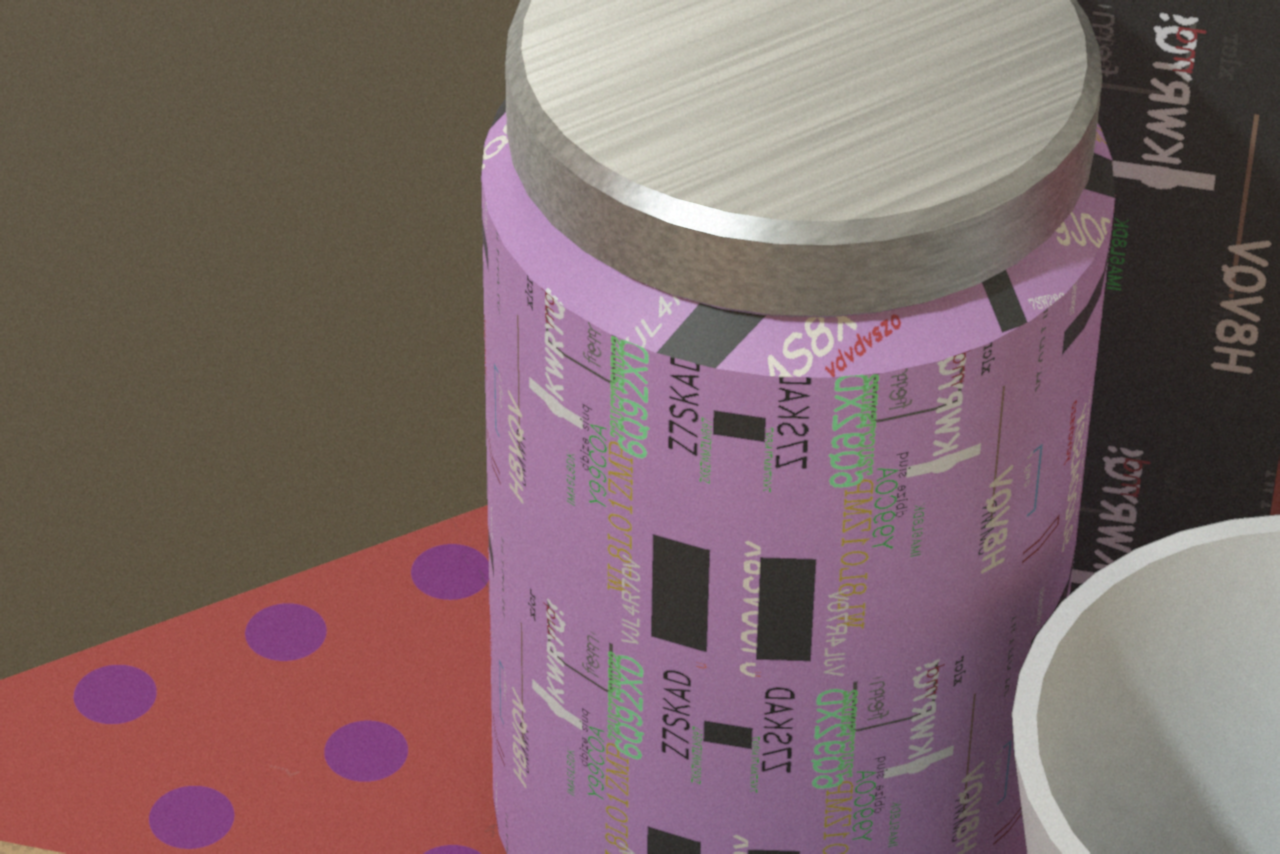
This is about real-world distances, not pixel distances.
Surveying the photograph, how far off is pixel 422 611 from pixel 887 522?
0.142m

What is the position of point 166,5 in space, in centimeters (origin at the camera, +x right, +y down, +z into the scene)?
(-11.2, -10.0, 96.6)

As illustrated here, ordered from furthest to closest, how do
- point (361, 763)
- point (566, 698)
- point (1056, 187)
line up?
point (361, 763)
point (566, 698)
point (1056, 187)

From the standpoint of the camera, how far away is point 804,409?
49.5 centimetres

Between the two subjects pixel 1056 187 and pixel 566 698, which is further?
pixel 566 698

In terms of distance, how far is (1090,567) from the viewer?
0.614 metres

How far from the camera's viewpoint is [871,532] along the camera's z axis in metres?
0.511

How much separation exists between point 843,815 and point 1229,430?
0.294 feet

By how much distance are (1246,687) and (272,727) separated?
0.152m

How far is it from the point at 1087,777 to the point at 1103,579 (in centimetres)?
2.8

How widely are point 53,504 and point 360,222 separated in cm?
10.7

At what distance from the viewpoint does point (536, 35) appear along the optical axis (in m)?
0.509

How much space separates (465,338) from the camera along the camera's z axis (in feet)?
3.556

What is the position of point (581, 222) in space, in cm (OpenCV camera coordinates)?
(-0.7, -2.5, 49.6)

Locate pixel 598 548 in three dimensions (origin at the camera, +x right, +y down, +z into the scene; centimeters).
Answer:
(-0.5, 1.6, 52.3)

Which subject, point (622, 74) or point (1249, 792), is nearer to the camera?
point (622, 74)

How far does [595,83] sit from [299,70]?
505 mm

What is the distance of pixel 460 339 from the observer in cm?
108.3

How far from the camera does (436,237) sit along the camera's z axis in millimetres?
1056

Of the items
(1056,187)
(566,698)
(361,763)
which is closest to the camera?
(1056,187)

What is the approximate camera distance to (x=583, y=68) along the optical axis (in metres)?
0.504

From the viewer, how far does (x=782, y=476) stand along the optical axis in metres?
0.503

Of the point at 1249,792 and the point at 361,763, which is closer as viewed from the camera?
the point at 1249,792
